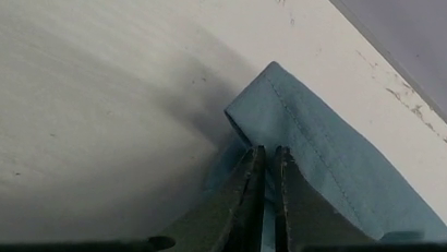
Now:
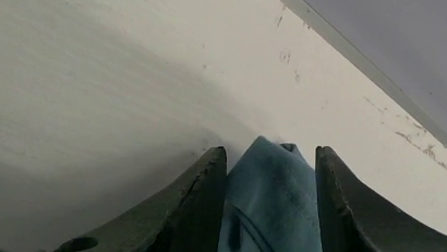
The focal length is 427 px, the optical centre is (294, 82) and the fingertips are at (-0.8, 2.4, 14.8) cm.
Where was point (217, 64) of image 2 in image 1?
out of view
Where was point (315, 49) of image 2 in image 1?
out of view
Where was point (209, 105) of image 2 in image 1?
[209, 37]
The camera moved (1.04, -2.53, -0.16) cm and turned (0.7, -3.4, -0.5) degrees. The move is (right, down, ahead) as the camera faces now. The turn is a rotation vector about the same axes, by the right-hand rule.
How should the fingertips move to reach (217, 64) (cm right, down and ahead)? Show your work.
Match in image 1: out of view, so can't triangulate
Depth by eye ≈ 17.6 cm
Right of the camera = (x − centre x) × depth ÷ focal length = (217 − 294) × 17.6 ÷ 427 = -3.2 cm
Down from the camera = (y − centre y) × depth ÷ focal length = (64 − 82) × 17.6 ÷ 427 = -0.7 cm
From the fingertips = (right, down, depth) − fingertips = (-3.2, -0.7, 17.6) − (-0.8, 2.4, 14.8) = (-2.4, -3.1, 2.8) cm
Is that point where the fingertips would close? no
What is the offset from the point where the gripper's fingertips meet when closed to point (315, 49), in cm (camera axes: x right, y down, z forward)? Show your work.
Match in image 1: out of view, so can't triangulate
Depth by eye ≈ 23.0 cm
Right of the camera = (x − centre x) × depth ÷ focal length = (315 − 294) × 23.0 ÷ 427 = 1.1 cm
Down from the camera = (y − centre y) × depth ÷ focal length = (49 − 82) × 23.0 ÷ 427 = -1.8 cm
From the fingertips = (right, down, depth) − fingertips = (1.1, -1.8, 23.0) − (-0.8, 2.4, 14.8) = (1.9, -4.2, 8.2) cm
Is that point where the fingertips would close? no
